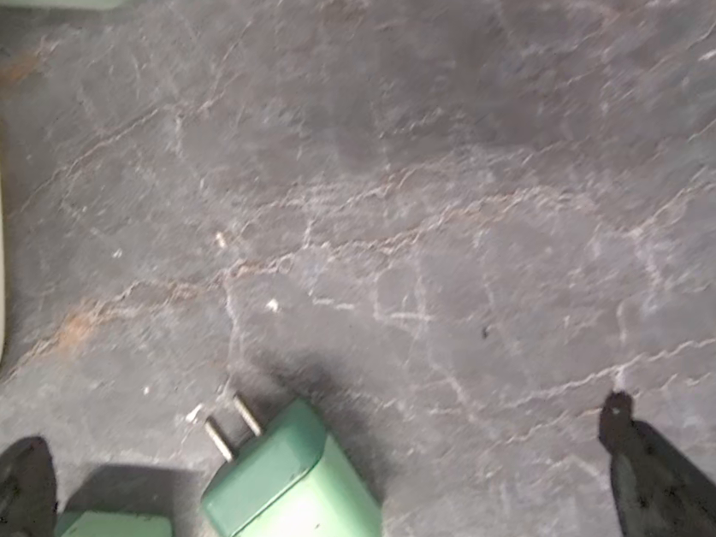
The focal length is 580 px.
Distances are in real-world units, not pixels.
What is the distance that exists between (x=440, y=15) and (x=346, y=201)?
0.239 feet

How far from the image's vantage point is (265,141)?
0.211 meters

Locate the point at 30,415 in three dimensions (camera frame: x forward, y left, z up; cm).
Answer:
(22.6, 12.6, -5.1)

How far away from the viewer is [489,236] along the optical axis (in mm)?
209

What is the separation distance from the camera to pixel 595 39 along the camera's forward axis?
200 mm

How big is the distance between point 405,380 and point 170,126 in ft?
0.407

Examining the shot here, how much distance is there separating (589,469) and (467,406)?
4.4cm

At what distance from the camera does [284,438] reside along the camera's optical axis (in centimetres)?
19.5

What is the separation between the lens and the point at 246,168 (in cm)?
21.2

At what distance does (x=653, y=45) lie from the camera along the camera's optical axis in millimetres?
199

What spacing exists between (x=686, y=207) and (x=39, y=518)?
0.204 metres

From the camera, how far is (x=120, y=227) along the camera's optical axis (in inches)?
8.56

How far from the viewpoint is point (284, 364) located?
0.715 feet

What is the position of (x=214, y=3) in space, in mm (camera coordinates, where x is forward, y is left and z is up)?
(208, 56, 96)

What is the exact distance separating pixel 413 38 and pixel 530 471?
148mm

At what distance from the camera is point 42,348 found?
223mm

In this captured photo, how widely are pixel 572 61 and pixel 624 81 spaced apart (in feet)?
0.062

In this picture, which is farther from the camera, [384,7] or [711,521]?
[384,7]

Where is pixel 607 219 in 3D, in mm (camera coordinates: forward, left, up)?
(206, -86, 18)

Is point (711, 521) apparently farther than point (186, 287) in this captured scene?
No
